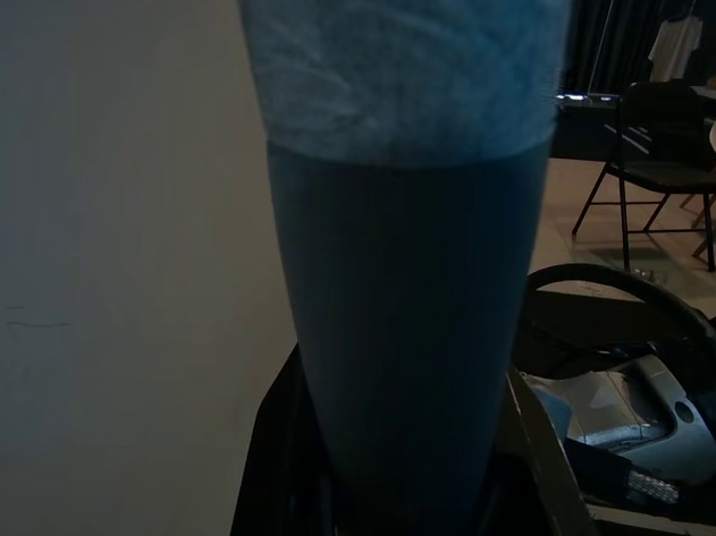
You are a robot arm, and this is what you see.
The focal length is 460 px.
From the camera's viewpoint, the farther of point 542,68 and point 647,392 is point 647,392.
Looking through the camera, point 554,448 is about 6.6 centimetres away.
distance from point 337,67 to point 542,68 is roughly 2.1 centimetres
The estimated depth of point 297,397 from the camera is 7.1 centimetres.
